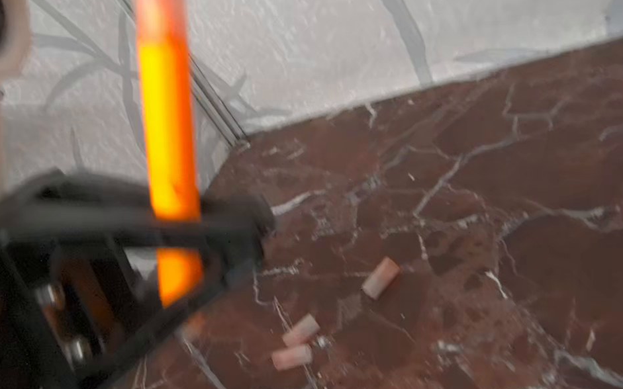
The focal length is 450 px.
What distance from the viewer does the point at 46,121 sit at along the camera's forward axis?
2.075ft

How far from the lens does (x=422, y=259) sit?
433 millimetres

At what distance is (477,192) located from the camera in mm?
460

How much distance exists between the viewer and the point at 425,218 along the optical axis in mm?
468

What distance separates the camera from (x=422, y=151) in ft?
1.79

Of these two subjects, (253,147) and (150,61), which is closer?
(150,61)

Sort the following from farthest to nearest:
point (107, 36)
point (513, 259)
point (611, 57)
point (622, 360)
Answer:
point (107, 36), point (611, 57), point (513, 259), point (622, 360)

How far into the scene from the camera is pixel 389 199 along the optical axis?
0.52 metres

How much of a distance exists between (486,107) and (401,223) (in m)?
0.16

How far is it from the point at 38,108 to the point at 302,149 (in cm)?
40.4

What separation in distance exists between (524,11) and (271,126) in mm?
405

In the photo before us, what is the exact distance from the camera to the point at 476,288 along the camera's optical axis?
387 mm

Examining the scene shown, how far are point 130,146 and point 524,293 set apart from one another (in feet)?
2.03

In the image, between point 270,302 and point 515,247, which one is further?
point 270,302

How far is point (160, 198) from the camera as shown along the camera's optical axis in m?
0.14

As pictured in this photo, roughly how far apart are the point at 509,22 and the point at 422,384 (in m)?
0.42

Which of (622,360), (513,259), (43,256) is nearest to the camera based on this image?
(43,256)

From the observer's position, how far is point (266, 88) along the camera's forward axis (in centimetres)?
79.9

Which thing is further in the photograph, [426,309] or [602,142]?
[602,142]

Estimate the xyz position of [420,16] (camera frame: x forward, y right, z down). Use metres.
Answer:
(0.616, 0.131, -0.209)

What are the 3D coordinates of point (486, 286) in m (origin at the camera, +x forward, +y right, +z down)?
(0.383, 0.135, 0.070)

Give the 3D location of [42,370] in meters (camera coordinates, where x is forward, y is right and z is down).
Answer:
(0.130, -0.088, 0.054)

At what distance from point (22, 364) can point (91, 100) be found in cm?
65.4
